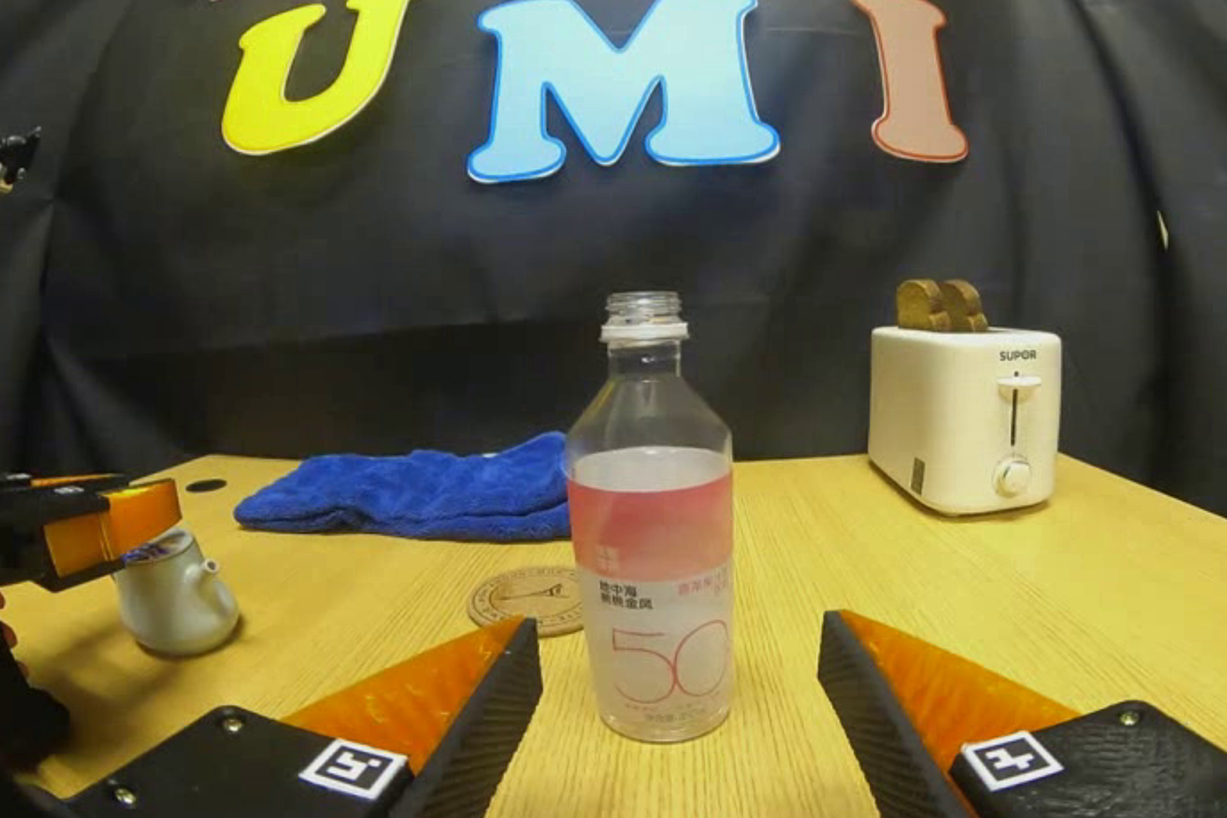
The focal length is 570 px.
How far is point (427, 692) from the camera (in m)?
0.095
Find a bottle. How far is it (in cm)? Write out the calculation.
Pixel: (652, 538)
Endpoints: (571, 519), (733, 517)
Apparent span = sqrt((733 - 571)**2 + (519 - 517)**2) = 162 px
Physical span ~ 5.0 cm
Distance = focal length * physical span / apparent span = 570 * 5.0 / 162 = 17.6 cm
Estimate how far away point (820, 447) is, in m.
0.613
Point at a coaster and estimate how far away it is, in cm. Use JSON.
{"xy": [533, 599], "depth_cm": 30.4}
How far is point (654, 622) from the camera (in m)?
0.166
